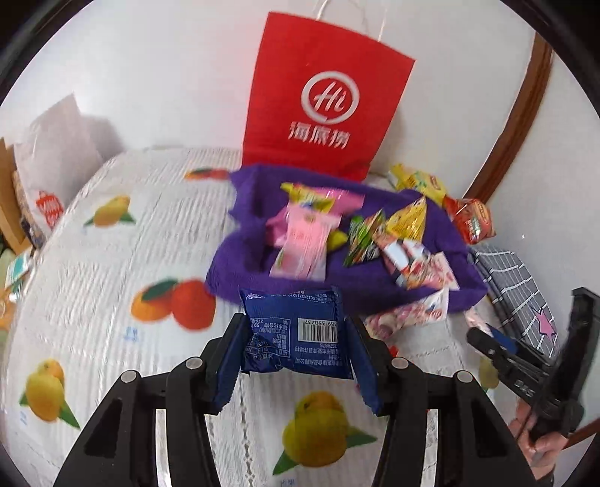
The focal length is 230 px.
Q1. Let me know the depth of the red paper bag near 322,97. (Unit: millimeters) Format: JSON
A1. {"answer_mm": 263}

Q2. Determine whether the blue snack packet near 296,332 or the spot at 408,314 is closer to the camera. Format: JSON
A2. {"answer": "blue snack packet near 296,332"}

Q3. Estimate the distance from the camera to the purple cloth basket near 262,277. (Unit: millimeters) Format: JSON
A3. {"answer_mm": 180}

Q4. Is the pink-and-white packet near 405,318 in front of the spot at 266,201, as seen from the camera? Format: JSON
A4. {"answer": true}

